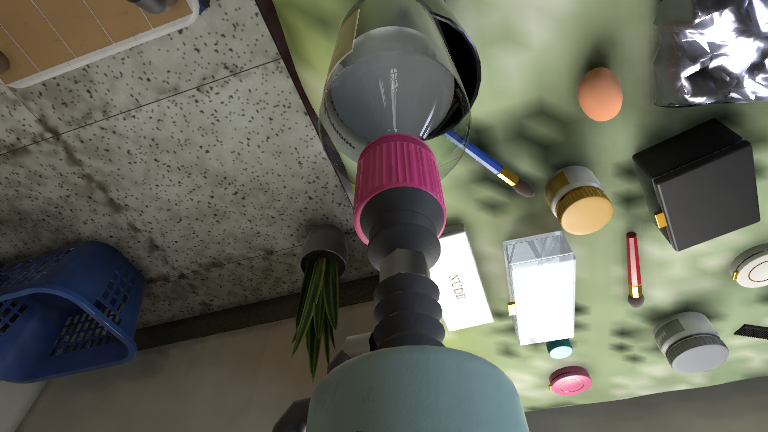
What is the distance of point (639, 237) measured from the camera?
575mm

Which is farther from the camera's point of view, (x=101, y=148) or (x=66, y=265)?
(x=66, y=265)

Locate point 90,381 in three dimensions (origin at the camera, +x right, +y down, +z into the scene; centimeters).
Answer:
(-109.8, 61.9, 158.7)

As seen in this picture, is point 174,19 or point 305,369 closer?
point 174,19

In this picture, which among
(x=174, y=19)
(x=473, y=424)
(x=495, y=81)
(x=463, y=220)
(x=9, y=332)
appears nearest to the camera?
(x=473, y=424)

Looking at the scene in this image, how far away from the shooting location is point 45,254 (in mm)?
1421

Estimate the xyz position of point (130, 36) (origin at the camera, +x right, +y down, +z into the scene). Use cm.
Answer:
(-52.2, -37.0, 87.4)

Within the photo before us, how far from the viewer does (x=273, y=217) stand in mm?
1360

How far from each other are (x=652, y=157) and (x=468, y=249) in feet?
0.770

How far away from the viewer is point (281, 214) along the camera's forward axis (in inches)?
53.23

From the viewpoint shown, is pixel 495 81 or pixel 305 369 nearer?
pixel 495 81

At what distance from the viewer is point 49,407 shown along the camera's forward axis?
1.551 meters

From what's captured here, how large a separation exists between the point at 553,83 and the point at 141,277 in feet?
5.022

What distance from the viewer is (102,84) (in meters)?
1.082

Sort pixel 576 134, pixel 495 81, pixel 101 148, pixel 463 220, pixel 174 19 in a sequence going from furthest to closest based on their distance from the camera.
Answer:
pixel 101 148 → pixel 174 19 → pixel 463 220 → pixel 576 134 → pixel 495 81

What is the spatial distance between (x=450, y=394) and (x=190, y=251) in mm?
1546

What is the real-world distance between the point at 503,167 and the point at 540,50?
0.131 m

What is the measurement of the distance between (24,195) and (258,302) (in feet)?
2.628

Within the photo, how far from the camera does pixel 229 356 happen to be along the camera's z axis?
146.4cm

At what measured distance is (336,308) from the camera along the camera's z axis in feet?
3.776

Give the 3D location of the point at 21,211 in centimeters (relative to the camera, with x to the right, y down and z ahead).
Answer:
(-114.4, -1.4, 133.9)

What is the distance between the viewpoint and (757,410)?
88.7 centimetres

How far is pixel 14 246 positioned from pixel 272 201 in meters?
0.921
